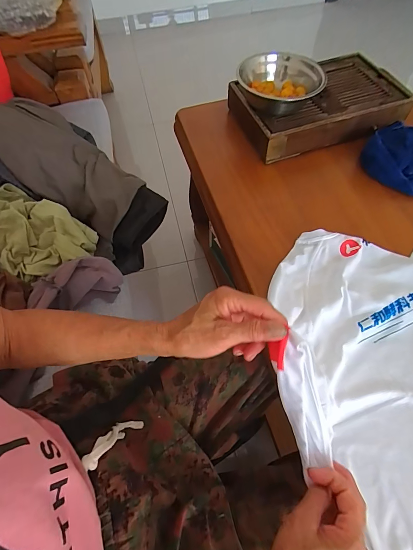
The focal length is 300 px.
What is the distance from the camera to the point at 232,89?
652mm

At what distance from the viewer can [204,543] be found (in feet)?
1.037

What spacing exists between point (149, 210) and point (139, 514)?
16.10 inches

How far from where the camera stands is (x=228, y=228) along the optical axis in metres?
0.547

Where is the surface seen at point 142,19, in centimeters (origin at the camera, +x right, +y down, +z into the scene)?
(-44.9, -179.7, 215.8)

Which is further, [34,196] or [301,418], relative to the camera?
[34,196]

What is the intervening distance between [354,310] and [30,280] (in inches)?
20.40

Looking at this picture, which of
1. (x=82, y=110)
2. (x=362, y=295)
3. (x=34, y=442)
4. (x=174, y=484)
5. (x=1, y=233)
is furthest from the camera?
(x=82, y=110)

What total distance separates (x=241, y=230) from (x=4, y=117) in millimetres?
452

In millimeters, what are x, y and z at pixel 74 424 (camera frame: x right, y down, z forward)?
(-141, 159, 317)

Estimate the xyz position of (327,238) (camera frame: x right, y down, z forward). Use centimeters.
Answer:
(19.8, -6.0, 50.3)

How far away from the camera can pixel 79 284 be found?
0.484m

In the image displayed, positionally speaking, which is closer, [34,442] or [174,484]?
[34,442]

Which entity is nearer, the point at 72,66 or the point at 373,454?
the point at 373,454

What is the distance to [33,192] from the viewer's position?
1.705 ft

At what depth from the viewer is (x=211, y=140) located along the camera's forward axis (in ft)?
2.273

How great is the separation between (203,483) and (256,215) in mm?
426

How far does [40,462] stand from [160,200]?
0.420 metres

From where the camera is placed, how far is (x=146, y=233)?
53.8 cm

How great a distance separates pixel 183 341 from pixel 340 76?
2.212ft

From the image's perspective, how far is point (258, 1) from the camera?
1.534 m

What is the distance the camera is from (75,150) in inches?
20.22

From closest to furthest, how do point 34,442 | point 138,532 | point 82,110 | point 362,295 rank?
1. point 34,442
2. point 138,532
3. point 362,295
4. point 82,110
